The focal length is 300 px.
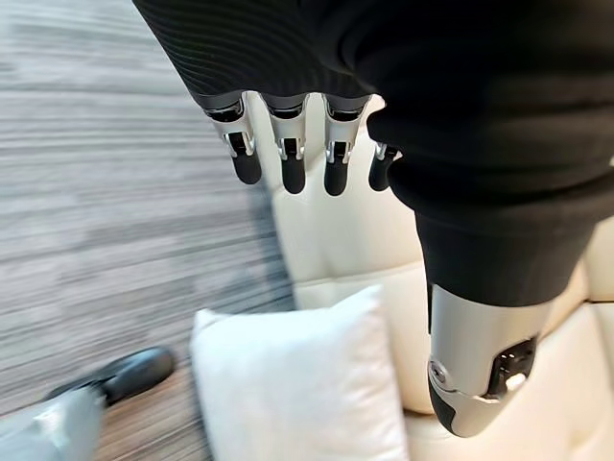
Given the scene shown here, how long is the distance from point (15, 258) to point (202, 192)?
1.057 feet

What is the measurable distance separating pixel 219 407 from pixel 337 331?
29.8cm

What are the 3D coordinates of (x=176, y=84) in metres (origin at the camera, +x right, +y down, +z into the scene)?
(-0.299, -0.354, 0.651)

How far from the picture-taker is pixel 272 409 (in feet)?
1.435

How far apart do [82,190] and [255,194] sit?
32.1cm

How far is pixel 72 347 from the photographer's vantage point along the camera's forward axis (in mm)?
495

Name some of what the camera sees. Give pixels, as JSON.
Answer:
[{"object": "white cushion", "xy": [296, 384]}]

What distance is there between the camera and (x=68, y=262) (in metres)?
0.516

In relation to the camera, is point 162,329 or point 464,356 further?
point 162,329

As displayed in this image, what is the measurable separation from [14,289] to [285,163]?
1.833 ft

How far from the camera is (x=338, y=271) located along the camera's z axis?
0.488 meters

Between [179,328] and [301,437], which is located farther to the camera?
[179,328]

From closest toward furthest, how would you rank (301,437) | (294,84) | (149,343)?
1. (294,84)
2. (301,437)
3. (149,343)

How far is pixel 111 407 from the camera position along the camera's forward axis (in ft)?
1.654

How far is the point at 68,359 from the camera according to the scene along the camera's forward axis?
0.490 m

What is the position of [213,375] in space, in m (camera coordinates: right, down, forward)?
(-0.179, 0.228, 0.534)

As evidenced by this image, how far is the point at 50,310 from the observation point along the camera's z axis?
0.492 m

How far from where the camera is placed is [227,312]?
2.030 feet
